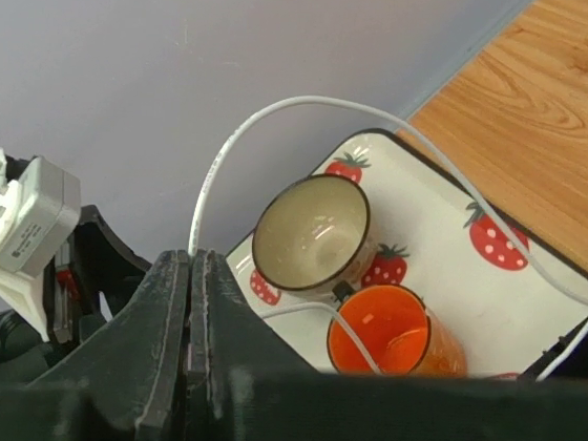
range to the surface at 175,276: 13cm
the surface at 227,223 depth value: 81cm
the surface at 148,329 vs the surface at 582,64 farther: the surface at 582,64
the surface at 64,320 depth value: 31cm
